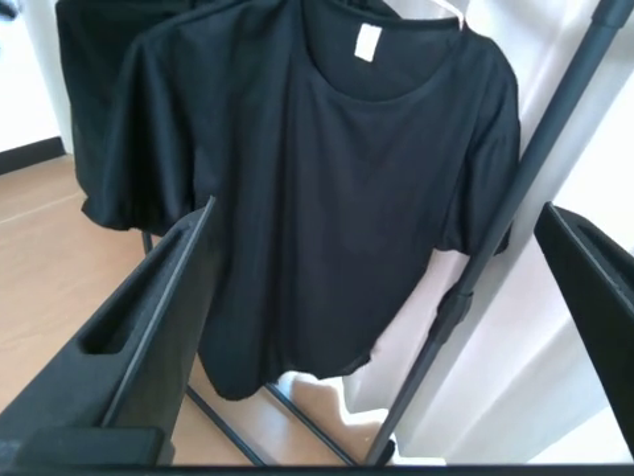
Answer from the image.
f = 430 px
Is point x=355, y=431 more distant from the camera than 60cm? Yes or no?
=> yes
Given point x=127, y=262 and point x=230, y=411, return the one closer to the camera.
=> In the depth comparison of point x=127, y=262 and point x=230, y=411, the closer one is point x=230, y=411.
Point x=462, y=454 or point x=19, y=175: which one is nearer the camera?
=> Point x=462, y=454 and point x=19, y=175 differ in depth, and the closer of them is point x=462, y=454.
